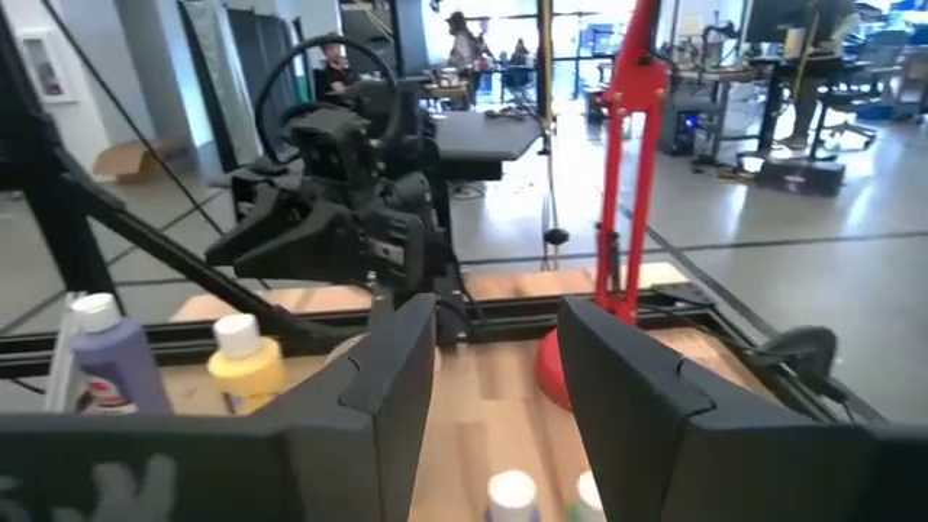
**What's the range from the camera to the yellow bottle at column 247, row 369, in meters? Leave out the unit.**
0.328

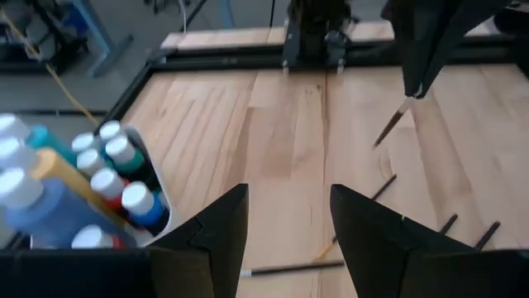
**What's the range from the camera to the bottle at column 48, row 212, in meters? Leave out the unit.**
0.227

